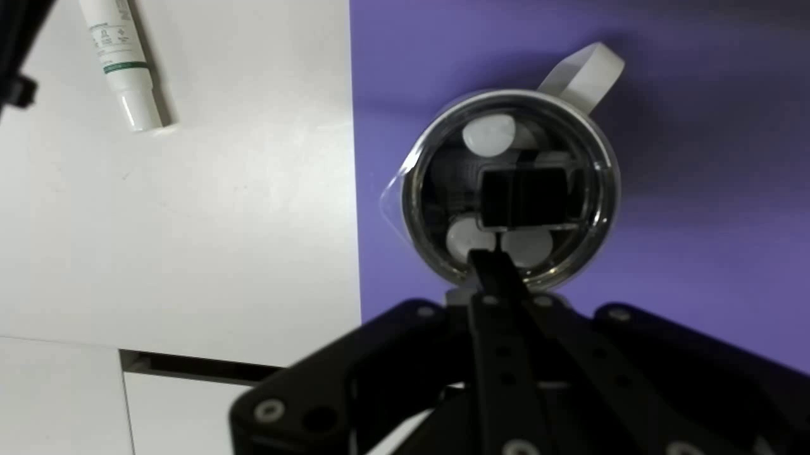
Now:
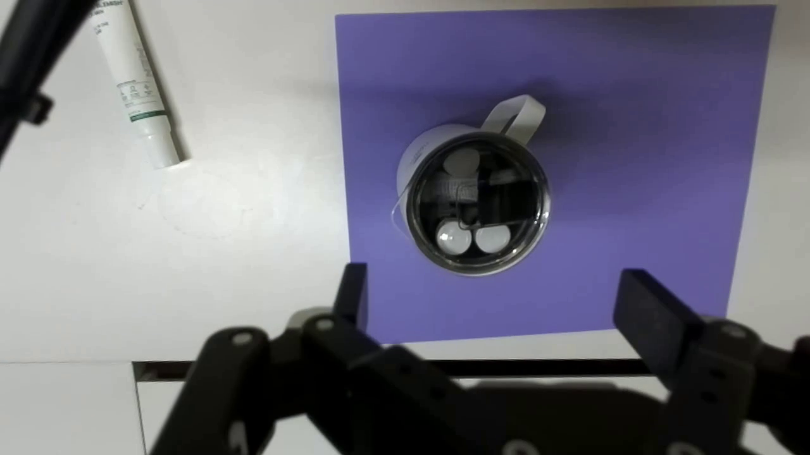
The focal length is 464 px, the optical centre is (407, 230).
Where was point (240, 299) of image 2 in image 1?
[232, 292]
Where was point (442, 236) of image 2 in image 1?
[453, 238]
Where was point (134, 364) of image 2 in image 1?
[121, 352]
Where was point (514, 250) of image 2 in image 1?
[553, 268]
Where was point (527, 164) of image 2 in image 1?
[584, 142]
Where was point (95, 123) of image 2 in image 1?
[75, 77]
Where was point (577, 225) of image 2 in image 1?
[661, 236]
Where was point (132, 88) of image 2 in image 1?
[104, 33]
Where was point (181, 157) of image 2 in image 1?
[165, 120]
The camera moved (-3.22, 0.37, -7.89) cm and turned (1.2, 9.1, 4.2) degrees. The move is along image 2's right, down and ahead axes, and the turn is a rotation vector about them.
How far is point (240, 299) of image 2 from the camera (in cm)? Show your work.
Same point in image 1: (232, 292)
Lens distortion: small
With the camera's turn undone = (232, 292) rotated by (-1.2, -9.1, -4.2) degrees = (147, 324)
Disparity in x = 147 − 240 = -93 px
Pixels from centre = 147 − 407 = -260 px
Depth = (focal length × move right − pixels from centre × move ahead) ÷ disparity = (464 × (-3.22) − (-260) × (-7.89)) ÷ (-93) = (-1494.08 − 2051.4) ÷ (-93) = -3545.48 ÷ (-93) = 38.1 cm
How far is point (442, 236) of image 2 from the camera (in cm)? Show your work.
Same point in image 1: (453, 238)
Lens distortion: small
With the camera's turn undone = (453, 238) rotated by (-1.2, -9.1, -4.2) degrees = (380, 247)
Disparity in x = 380 − 442 = -62 px
Pixels from centre = 380 − 407 = -27 px
Depth = (focal length × move right − pixels from centre × move ahead) ÷ disparity = (464 × (-3.22) − (-27) × (-7.89)) ÷ (-62) = (-1494.08 − 213.03) ÷ (-62) = -1707.11 ÷ (-62) = 27.5 cm
